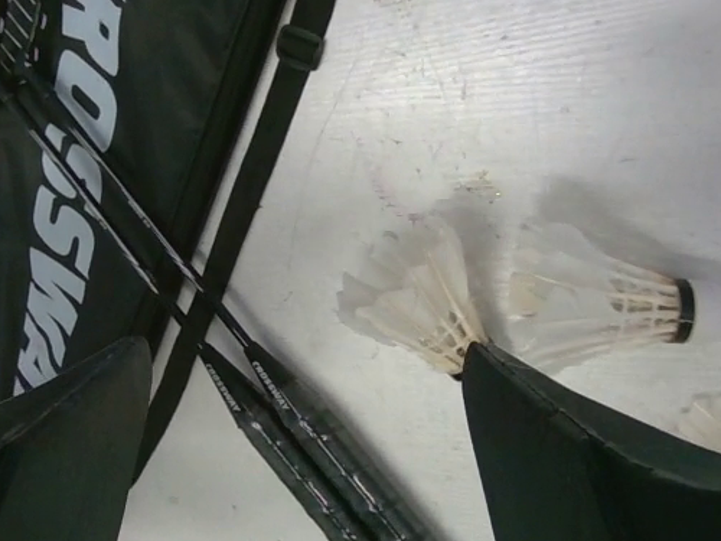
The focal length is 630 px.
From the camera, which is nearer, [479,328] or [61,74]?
[479,328]

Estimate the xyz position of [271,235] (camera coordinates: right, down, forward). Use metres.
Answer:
(-0.049, -0.019, 0.340)

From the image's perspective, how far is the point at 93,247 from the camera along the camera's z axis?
38.8cm

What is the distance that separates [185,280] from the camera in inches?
14.40

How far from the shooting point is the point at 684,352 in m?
0.279

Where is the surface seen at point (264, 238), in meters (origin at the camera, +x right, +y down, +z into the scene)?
(-0.053, -0.017, 0.342)

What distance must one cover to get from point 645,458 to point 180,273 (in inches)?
12.52

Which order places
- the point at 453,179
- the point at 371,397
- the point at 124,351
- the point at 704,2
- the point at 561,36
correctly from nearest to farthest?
the point at 124,351 → the point at 704,2 → the point at 561,36 → the point at 453,179 → the point at 371,397

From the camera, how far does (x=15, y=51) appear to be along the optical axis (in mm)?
355

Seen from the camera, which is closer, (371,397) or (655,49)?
(655,49)

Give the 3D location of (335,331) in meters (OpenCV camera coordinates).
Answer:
(-0.014, 0.033, 0.342)

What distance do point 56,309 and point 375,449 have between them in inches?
9.34

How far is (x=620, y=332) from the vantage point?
247 millimetres

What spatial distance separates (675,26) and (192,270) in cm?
25.7

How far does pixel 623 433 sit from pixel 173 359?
34.2 centimetres

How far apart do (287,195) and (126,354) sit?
20.9 cm

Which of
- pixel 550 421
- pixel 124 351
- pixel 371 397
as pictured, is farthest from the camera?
pixel 371 397

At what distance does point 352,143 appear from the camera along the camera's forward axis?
307mm

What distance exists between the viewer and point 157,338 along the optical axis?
386 millimetres

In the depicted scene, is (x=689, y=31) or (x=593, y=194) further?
(x=593, y=194)

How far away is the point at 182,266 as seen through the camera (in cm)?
35.0

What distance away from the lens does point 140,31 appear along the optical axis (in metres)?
0.324

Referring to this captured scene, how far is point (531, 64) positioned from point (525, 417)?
201mm
